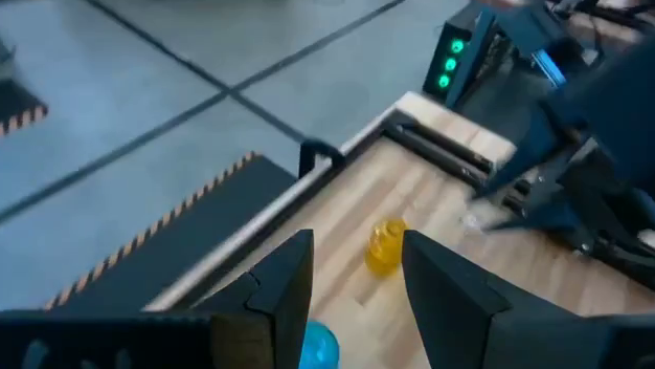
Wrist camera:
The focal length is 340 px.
Question: Camera-to-surface at (x=129, y=158) range?
Answer: 1.77 m

Question: Is it the case that the surface at (x=78, y=65) is closer to the camera than the teal vase at (x=320, y=346)?
Answer: nope

Question: Say the depth of the amber vase at (x=385, y=246).
Answer: 0.50 m

Question: Depth comparison between the surface at (x=444, y=298) and the surface at (x=260, y=109): which is farther?
Answer: the surface at (x=260, y=109)

